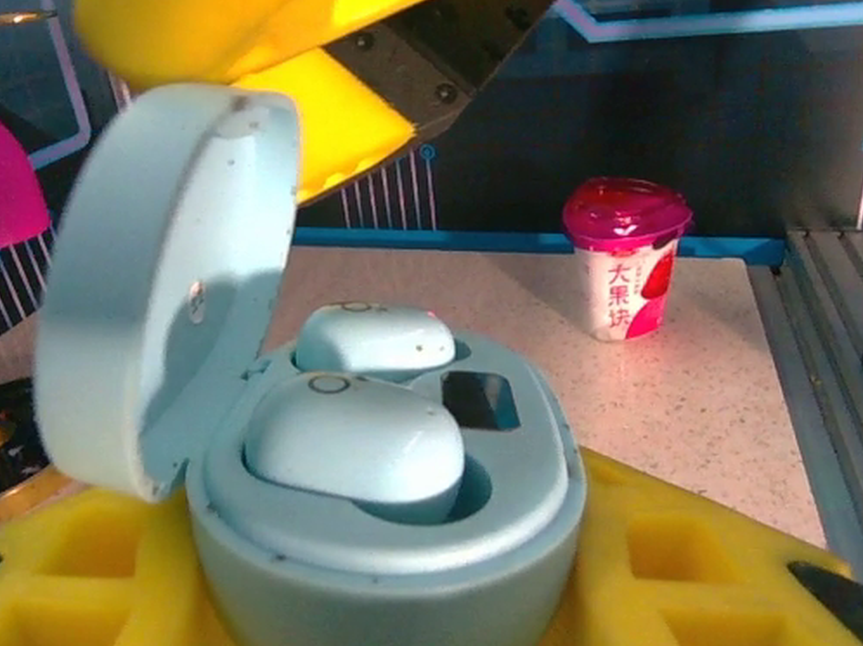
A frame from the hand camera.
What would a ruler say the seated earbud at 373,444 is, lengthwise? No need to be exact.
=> 0.02 meters
